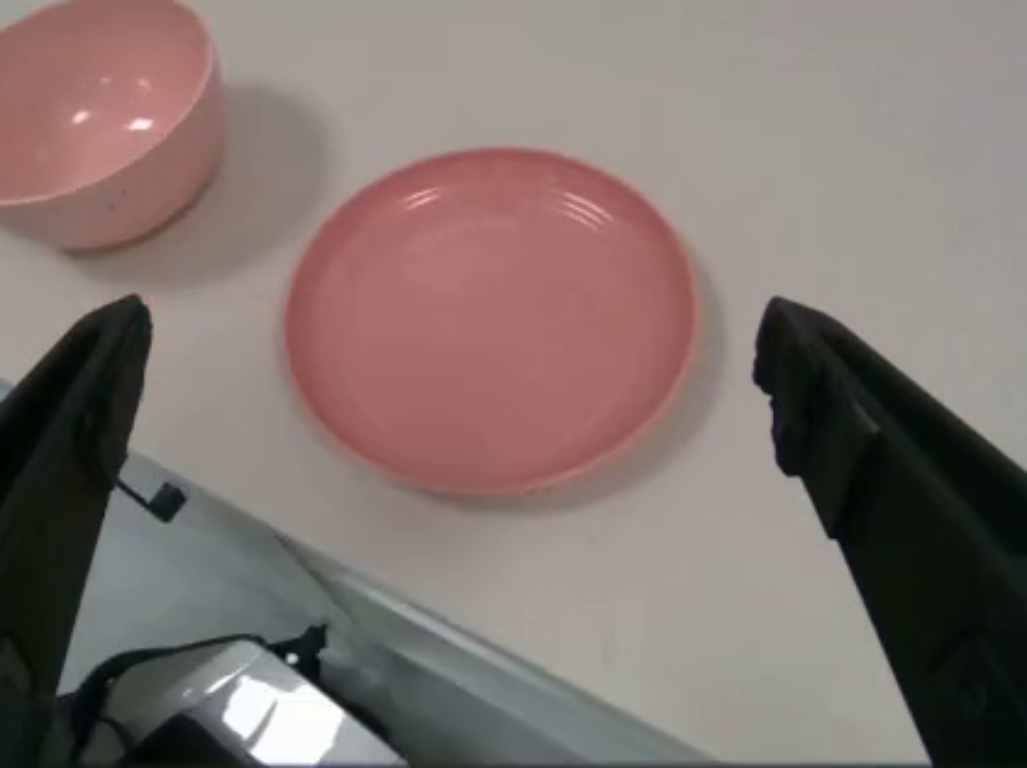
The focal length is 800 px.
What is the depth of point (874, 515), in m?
0.098
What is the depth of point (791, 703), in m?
0.247
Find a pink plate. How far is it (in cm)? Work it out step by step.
Location: (491, 310)
Edge pixels: (284, 321), (696, 321)
Apparent size = 696 − 284 = 412 px
Real size ≈ 16.6 cm
Distance = focal length × real size ÷ apparent size = 800 × 16.6 ÷ 412 = 32.2 cm
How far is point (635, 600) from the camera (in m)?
0.271
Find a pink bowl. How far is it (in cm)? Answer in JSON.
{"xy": [84, 115], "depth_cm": 42.4}
